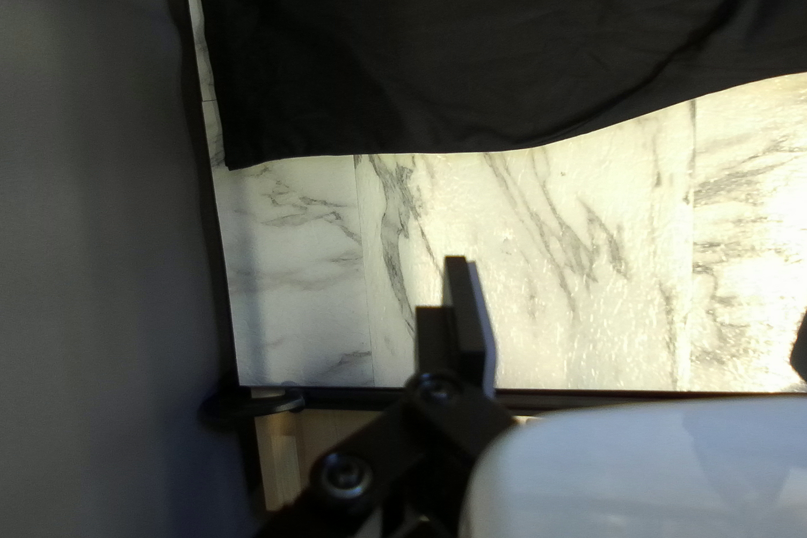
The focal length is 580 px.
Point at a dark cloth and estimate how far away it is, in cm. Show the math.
Pixel: (397, 64)
Edges: (215, 73), (787, 73)
Size in the image = 787 - 215 = 572 px
Real size ≈ 51.2 cm
Distance from the camera = focal length * real size / size in the image = 580 * 51.2 / 572 = 51.9 cm
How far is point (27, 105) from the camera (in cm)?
42.8
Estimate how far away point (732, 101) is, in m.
0.486
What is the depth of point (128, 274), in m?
0.525
